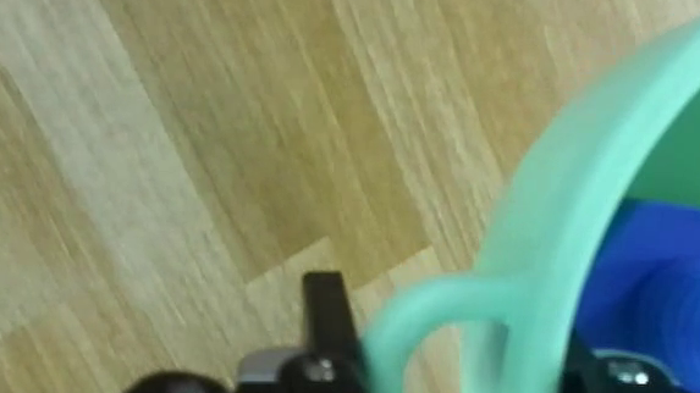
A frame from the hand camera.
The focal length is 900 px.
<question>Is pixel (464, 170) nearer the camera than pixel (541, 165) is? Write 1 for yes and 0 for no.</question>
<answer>0</answer>
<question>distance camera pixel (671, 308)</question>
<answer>About 18.0 cm</answer>
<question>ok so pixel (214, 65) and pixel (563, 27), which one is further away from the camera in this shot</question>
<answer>Pixel (563, 27)</answer>
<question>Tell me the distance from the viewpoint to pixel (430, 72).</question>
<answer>About 25.8 cm</answer>
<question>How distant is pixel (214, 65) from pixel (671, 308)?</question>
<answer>About 12.5 cm</answer>
